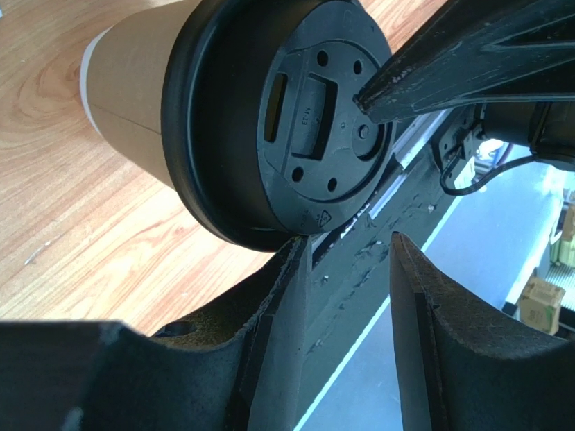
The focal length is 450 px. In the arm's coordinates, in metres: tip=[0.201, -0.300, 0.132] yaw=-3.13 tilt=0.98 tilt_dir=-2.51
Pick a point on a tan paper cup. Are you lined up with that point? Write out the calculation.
Tan paper cup: pixel (128, 51)
Where the gripper would land if it went straight down: (337, 237)
Error right in the image ≈ -0.032 m
Error up in the image ≈ 0.059 m
Image right, in the arm's axes = (cos(yaw), sin(yaw)) = (cos(-3.13), sin(-3.13)) = (-1.000, -0.012)
Image up, in the arm's axes = (-sin(yaw), cos(yaw)) = (0.012, -1.000)
Move = error right × image right + error up × image up = -0.032 × (-1.000, -0.012) + 0.059 × (0.012, -1.000) = (0.033, -0.059) m
New position = tip + move = (0.201, -0.300) + (0.033, -0.059) = (0.234, -0.359) m
Distance to move = √(0.033² + (-0.059)²) = 0.068 m
Lined up (within 0.02 m)? 0.068 ≥ 0.02, so no
